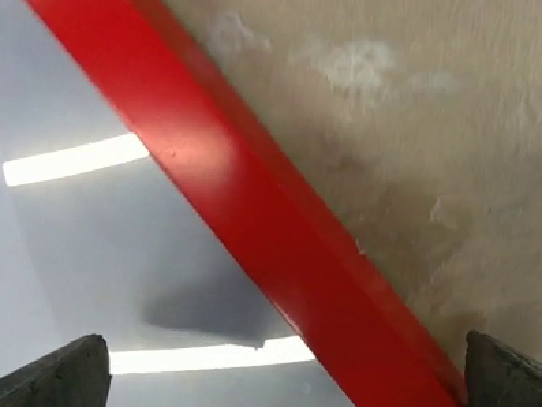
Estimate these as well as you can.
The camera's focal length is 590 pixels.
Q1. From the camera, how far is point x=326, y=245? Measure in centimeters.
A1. about 14.1cm

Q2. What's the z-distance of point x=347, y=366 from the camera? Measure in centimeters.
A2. about 14.5cm

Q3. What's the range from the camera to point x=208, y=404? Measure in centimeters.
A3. about 17.7cm

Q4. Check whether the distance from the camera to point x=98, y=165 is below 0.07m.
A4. no

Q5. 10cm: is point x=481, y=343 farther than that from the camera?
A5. yes

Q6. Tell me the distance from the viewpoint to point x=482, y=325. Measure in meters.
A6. about 0.151m

